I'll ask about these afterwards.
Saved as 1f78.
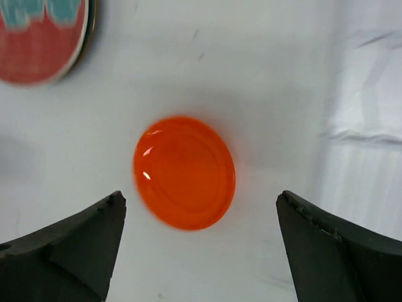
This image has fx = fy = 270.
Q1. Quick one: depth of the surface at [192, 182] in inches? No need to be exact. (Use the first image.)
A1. The camera sees the surface at [192, 182] at a depth of 14 inches.

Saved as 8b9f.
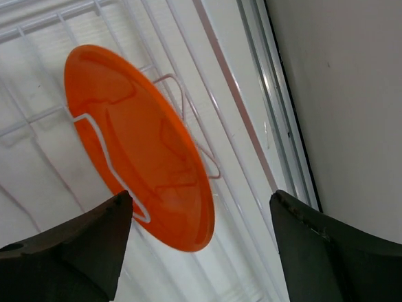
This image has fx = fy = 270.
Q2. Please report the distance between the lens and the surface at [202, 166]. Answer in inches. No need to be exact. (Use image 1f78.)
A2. The camera depth at the surface at [202, 166] is 14 inches.

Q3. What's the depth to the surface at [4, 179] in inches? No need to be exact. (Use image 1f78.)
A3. The surface at [4, 179] appears at a camera distance of 19 inches.

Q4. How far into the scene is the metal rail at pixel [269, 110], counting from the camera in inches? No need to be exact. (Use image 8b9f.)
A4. The picture puts the metal rail at pixel [269, 110] at a depth of 12 inches.

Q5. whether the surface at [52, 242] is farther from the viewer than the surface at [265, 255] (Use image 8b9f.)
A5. no

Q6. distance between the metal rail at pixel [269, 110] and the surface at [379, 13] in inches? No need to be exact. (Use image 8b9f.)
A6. The metal rail at pixel [269, 110] and the surface at [379, 13] are 5 inches apart.

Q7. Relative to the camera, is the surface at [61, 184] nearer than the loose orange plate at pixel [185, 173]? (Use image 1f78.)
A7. no

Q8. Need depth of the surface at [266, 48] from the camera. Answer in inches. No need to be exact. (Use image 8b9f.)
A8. The distance between the lens and the surface at [266, 48] is 12 inches.

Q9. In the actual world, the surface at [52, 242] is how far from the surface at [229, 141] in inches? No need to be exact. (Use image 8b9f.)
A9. Taking depth into account, the surface at [52, 242] and the surface at [229, 141] are 9 inches apart.

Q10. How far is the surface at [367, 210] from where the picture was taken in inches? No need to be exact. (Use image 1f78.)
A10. Measured from the camera, the surface at [367, 210] is 12 inches away.

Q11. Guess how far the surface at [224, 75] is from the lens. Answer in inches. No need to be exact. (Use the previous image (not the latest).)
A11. The estimated depth of the surface at [224, 75] from the camera is 13 inches.

